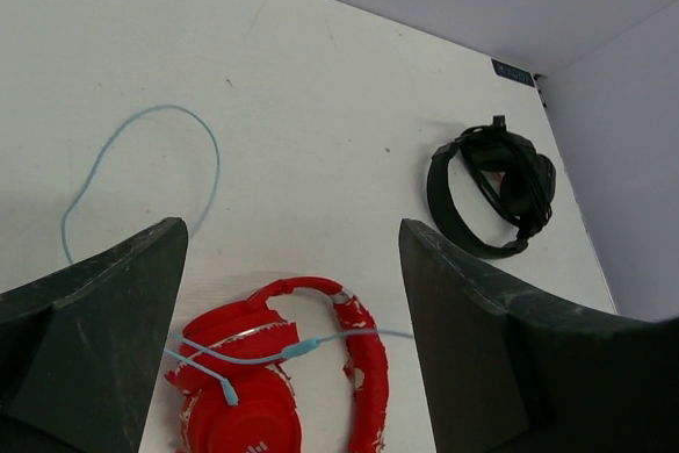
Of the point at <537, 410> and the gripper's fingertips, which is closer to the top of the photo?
The gripper's fingertips.
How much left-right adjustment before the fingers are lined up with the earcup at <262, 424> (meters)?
Left: 0.024 meters.
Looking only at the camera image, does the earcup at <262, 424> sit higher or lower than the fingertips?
Lower.
